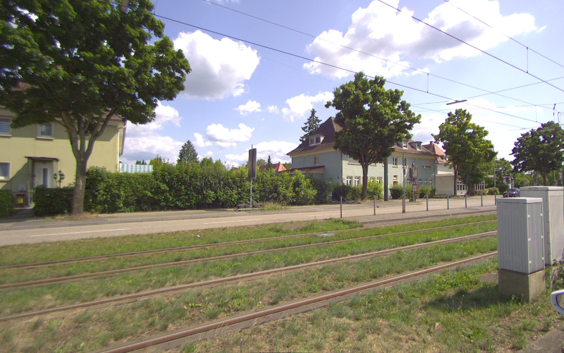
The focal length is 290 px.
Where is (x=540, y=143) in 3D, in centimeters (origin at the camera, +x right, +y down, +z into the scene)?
(4832, -645, 5458)

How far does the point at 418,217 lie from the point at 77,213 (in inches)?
627

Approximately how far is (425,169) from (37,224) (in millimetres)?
46723

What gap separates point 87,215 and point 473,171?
52.9m

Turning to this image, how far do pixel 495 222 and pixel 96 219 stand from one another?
46.7 feet

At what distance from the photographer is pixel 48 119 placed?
20.4 m

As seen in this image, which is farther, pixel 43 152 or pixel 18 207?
pixel 43 152

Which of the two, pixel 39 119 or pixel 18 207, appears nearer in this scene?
pixel 18 207

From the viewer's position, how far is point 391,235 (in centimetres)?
825

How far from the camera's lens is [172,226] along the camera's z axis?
9.09 metres

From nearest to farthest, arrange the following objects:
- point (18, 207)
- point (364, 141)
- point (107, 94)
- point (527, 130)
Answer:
point (107, 94)
point (18, 207)
point (364, 141)
point (527, 130)

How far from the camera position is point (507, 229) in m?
3.62

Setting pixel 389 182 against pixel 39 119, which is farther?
pixel 389 182

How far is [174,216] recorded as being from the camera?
44.4 ft

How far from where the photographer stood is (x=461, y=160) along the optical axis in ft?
164

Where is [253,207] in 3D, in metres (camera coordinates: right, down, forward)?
(-1.89, 1.75, 18.11)

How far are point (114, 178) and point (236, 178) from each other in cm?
797

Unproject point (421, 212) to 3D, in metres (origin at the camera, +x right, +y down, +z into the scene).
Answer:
(6.68, 1.57, 14.08)

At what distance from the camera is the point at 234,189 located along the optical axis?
21.4m

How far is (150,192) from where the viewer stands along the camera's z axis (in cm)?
1854

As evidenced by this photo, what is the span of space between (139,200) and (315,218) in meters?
12.4

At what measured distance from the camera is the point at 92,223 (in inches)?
439

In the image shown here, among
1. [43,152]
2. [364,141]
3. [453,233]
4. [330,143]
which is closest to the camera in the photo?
[453,233]
